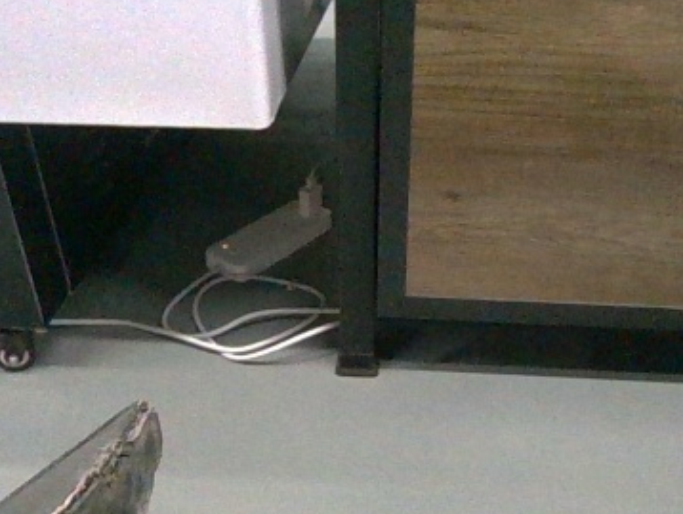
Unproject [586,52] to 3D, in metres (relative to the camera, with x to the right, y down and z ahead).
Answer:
(0.218, -0.181, 0.664)

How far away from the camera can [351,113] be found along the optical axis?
728 millimetres

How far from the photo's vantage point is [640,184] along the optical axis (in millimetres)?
723

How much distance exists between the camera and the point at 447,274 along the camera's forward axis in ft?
2.65

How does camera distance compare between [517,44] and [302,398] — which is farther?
[302,398]

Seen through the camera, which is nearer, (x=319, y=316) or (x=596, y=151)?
(x=596, y=151)

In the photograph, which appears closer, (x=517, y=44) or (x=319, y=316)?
(x=517, y=44)

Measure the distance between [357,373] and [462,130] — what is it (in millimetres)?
333

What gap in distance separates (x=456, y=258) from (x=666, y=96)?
0.26 metres

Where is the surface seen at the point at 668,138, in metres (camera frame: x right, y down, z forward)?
(0.307, -0.111, 0.695)

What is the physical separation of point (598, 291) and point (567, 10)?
0.980ft

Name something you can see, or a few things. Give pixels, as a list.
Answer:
- power strip [260,243]

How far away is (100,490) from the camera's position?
8.3 centimetres

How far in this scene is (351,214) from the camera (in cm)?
79.0

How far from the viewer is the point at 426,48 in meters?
0.68

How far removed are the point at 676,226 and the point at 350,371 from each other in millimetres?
401

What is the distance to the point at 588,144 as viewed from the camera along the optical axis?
709mm

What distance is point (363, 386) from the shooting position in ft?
2.95
